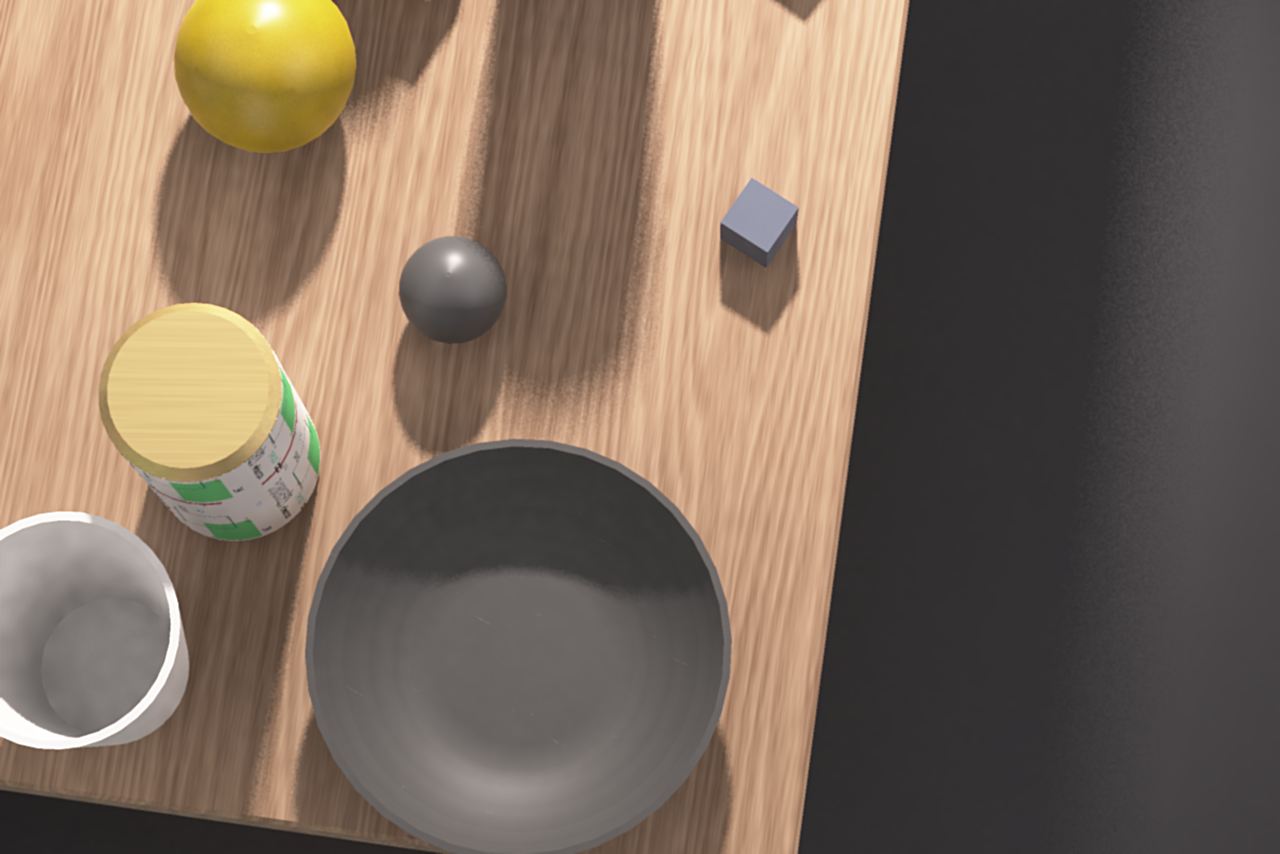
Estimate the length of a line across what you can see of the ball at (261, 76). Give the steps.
Actual size: about 7.0 cm
Opposite edges: (175, 76), (354, 76)
Size in pixels = 354 - 175 = 179 px
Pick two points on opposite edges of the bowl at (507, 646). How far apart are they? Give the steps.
Actual size: about 16.2 cm
Opposite edges: (305, 646), (731, 646)
Size in pixels = 731 - 305 = 426 px
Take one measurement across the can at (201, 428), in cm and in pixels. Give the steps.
Actual size: about 6.3 cm
Opposite edges: (137, 472), (285, 373)
Size in pixels = sqrt((285 - 137)^2 + (472 - 373)^2) = 178 px
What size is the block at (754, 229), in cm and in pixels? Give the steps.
Actual size: about 2.7 cm
Opposite edges: (740, 251), (777, 194)
Size in pixels = sqrt((777 - 740)^2 + (251 - 194)^2) = 68 px
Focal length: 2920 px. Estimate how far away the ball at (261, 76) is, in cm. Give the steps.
Depth = focal length * actual size / size in pixels = 2920 * 7.0 / 179 = 114.2 cm
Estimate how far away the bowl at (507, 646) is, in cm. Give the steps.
Depth = focal length * actual size / size in pixels = 2920 * 16.2 / 426 = 111.0 cm
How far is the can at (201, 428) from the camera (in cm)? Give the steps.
Depth = focal length * actual size / size in pixels = 2920 * 6.3 / 178 = 103.3 cm
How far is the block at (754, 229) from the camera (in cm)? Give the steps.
Depth = focal length * actual size / size in pixels = 2920 * 2.7 / 68 = 115.9 cm
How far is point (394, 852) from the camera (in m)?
2.02
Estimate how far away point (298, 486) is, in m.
1.13
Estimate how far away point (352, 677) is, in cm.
112.5
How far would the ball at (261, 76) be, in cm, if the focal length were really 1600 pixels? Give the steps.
Depth = focal length * actual size / size in pixels = 1600 * 7.0 / 179 = 62.6 cm
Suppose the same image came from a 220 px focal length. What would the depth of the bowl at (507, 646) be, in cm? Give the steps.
Depth = focal length * actual size / size in pixels = 220 * 16.2 / 426 = 8.4 cm
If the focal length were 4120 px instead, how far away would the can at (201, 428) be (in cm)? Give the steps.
Depth = focal length * actual size / size in pixels = 4120 * 6.3 / 178 = 145.8 cm
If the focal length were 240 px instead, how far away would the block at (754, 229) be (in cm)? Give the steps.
Depth = focal length * actual size / size in pixels = 240 * 2.7 / 68 = 9.5 cm
